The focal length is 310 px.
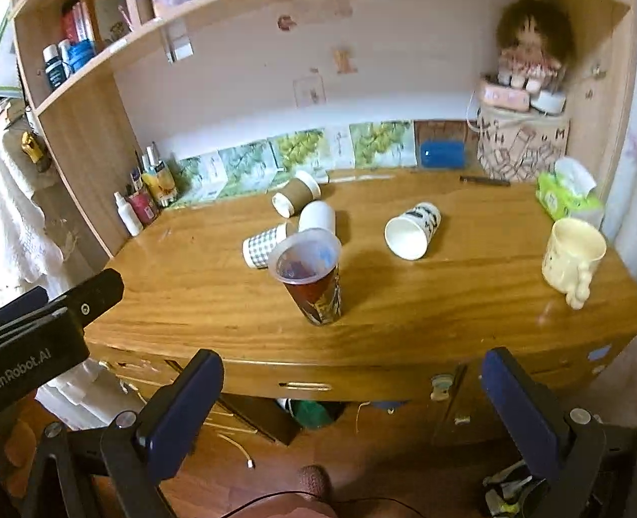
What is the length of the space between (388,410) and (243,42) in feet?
3.873

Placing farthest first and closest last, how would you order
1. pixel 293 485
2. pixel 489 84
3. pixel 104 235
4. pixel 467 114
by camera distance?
1. pixel 293 485
2. pixel 104 235
3. pixel 467 114
4. pixel 489 84

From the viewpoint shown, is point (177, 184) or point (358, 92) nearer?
point (358, 92)

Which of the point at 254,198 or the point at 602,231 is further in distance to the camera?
the point at 254,198

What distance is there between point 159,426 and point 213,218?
0.701 meters

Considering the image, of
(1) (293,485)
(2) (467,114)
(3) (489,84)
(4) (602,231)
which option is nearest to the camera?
(4) (602,231)

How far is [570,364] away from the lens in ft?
1.129

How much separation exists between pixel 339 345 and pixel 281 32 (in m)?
0.657

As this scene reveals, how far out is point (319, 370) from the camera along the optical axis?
1.306 feet

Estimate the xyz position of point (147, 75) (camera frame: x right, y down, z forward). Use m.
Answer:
(-0.486, -0.496, 0.648)

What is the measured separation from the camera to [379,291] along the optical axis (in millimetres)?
449

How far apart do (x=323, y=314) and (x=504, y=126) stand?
506 mm

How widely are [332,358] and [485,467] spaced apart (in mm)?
814

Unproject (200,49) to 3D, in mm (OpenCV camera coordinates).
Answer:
(-309, -513, 598)

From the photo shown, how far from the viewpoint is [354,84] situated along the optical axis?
630 mm

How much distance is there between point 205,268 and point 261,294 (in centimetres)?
16.0

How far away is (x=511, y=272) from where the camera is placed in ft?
1.346

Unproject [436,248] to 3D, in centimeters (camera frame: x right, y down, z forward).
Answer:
(19.5, -1.8, 48.7)

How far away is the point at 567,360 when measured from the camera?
0.326 meters

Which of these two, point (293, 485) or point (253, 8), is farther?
point (293, 485)

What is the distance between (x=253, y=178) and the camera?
2.720 feet

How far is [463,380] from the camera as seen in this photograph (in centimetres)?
39.2

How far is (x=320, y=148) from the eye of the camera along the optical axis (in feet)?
2.487
